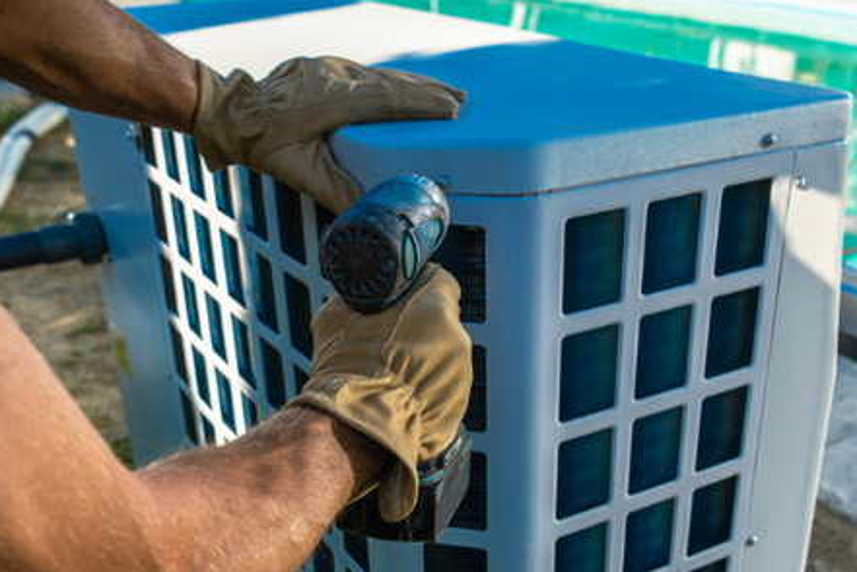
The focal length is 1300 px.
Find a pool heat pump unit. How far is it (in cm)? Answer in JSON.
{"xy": [574, 376], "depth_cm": 87.7}
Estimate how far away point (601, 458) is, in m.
0.91
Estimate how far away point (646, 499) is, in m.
0.93
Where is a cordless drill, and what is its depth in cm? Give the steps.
Location: (372, 286)
Endpoints: (379, 185), (418, 539)
Span in the image = √((418 - 379)² + (539 - 185)²) = 356 px
Real span ≈ 21.7 cm
Depth = focal length × real span / span in the image = 1300 × 21.7 / 356 = 79.2 cm
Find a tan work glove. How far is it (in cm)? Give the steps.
Location: (308, 119)
Endpoints: (193, 135), (465, 98)
Span in the image = √((465 - 193)² + (135 - 98)²) = 275 px
Real span ≈ 18.9 cm
Depth = focal length × real span / span in the image = 1300 × 18.9 / 275 = 89.3 cm
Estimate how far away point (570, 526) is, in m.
0.92
